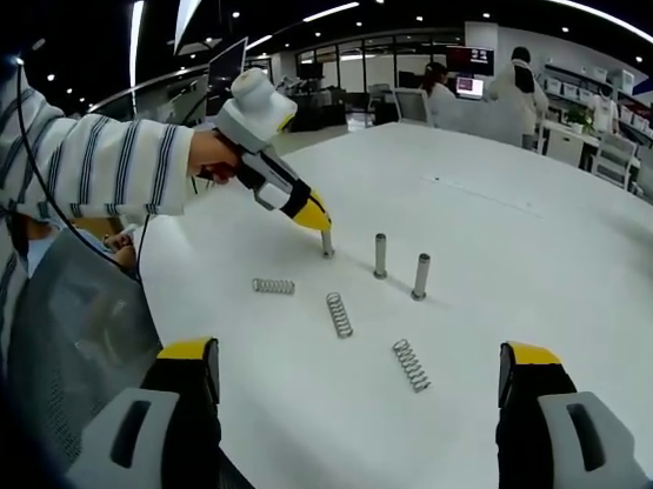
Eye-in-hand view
[request] I need to know: is pixel (512, 261) over 12 cm from the camera? Write 1 for yes and 0 for no.
[reply] 1
[request] Which one is more in the foreground, pixel (265, 262) or pixel (338, 373)?
[reply] The closer one is pixel (338, 373).
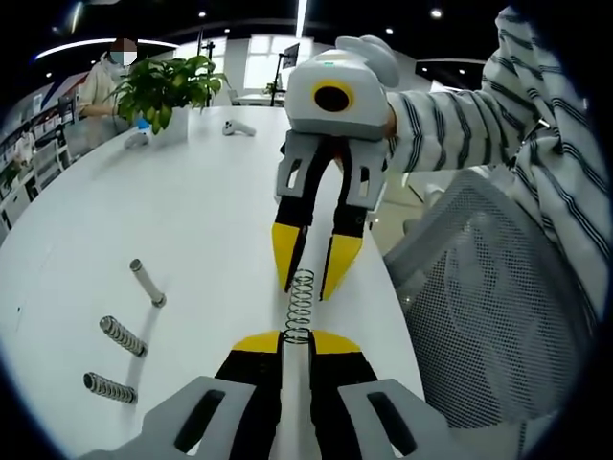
[request] I need to know: is pixel (315, 99) over 6 cm from the camera? Write 1 for yes and 0 for no.
[reply] 1
[request] Which one is more in the foreground, the potted plant at (169, 90) or pixel (446, 370)?
[reply] The closer one is pixel (446, 370).
